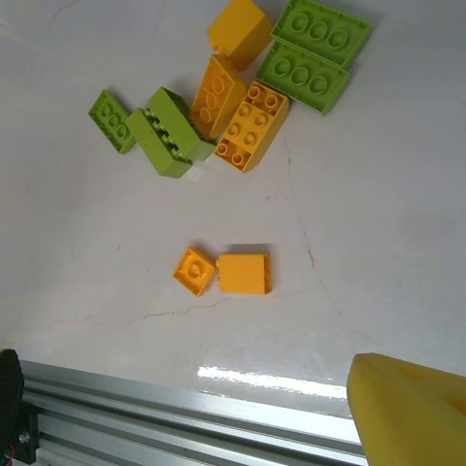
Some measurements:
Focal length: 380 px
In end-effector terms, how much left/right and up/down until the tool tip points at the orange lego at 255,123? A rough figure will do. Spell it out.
Right: six centimetres and up: two centimetres.
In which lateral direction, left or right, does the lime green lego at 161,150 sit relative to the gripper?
Left.
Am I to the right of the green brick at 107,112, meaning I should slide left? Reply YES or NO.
YES.
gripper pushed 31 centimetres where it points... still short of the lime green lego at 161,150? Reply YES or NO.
NO.
